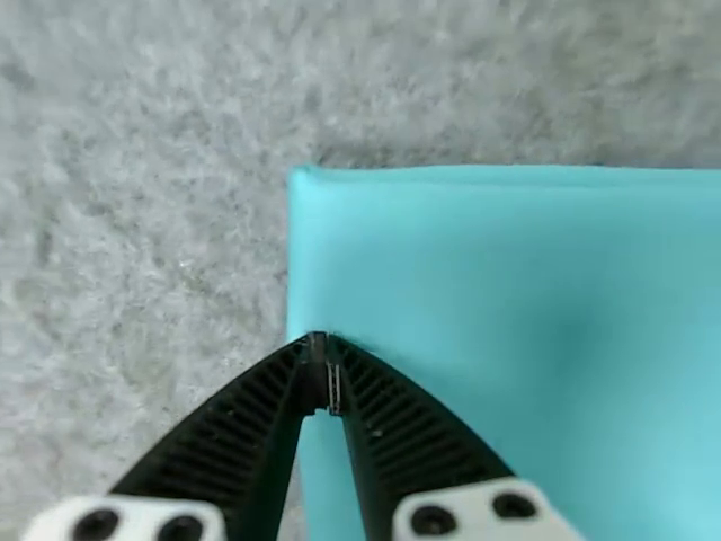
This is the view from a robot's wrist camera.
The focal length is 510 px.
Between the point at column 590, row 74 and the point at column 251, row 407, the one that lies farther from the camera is the point at column 590, row 74.
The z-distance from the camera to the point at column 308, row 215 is 128 mm.
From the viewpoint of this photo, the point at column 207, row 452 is 88 mm away.
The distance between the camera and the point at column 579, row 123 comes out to 125 mm.
